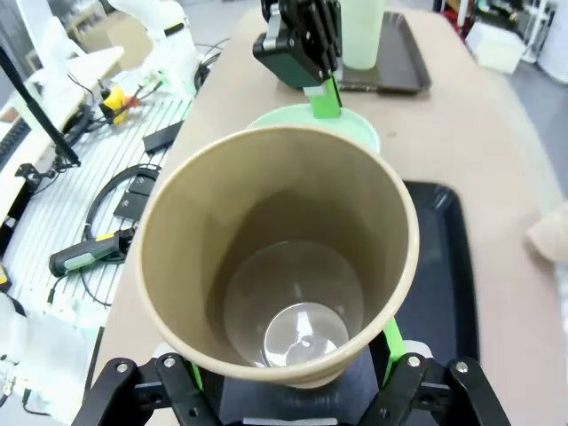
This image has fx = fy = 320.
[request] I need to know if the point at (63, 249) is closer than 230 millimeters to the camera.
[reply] Nope.
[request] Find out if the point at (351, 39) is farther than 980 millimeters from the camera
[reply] Nope.
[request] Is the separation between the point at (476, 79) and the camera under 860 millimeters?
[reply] Yep.
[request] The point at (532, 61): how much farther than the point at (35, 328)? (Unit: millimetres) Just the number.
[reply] 1742
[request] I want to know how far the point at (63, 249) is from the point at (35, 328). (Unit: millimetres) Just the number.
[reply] 217
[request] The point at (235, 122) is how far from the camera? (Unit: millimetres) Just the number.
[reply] 523
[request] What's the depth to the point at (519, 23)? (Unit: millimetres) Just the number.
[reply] 2043
